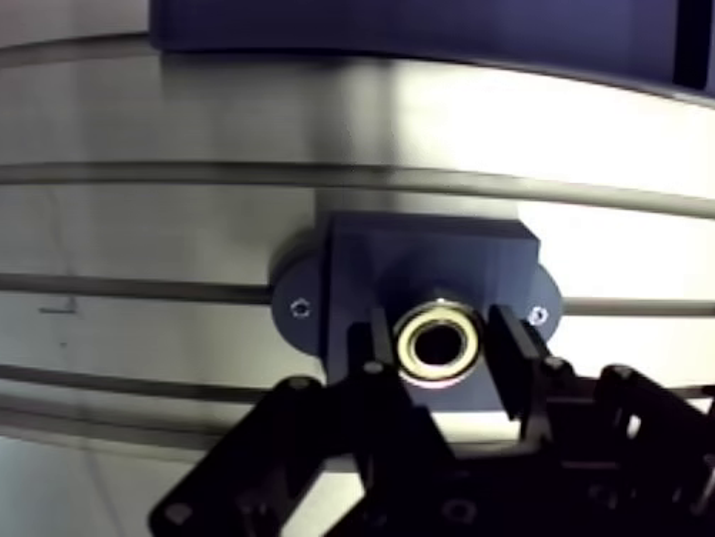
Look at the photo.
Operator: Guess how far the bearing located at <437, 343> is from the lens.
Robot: 18.3 centimeters.
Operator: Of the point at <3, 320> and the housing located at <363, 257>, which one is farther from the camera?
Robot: The point at <3, 320>.
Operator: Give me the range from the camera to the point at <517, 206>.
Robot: 20.9 centimeters.
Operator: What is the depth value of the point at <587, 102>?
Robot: 19.4 centimeters.
